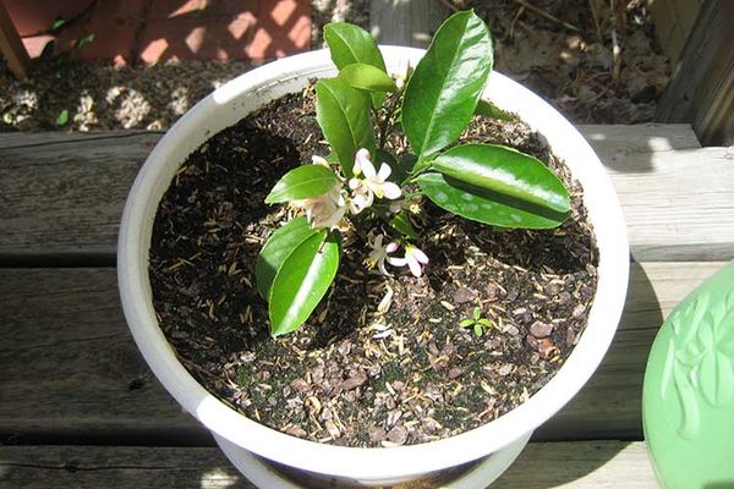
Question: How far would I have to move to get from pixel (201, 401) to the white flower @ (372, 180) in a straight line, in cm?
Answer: 15.9cm.

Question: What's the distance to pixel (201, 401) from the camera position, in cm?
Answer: 79.7cm.

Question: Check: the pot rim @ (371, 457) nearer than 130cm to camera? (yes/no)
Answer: Yes.

